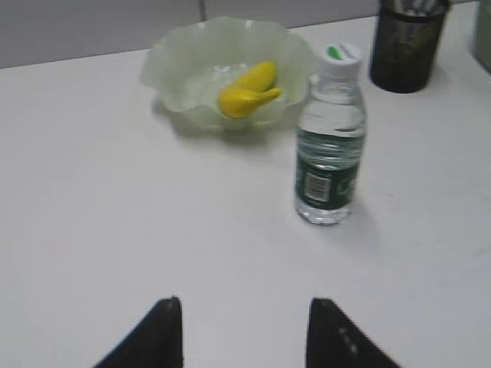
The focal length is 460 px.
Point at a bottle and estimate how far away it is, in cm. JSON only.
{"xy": [329, 151], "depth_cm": 38.5}
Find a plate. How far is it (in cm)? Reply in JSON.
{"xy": [178, 66], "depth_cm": 61.0}
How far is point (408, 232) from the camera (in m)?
0.446
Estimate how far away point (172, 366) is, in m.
0.105
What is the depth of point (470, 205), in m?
0.465
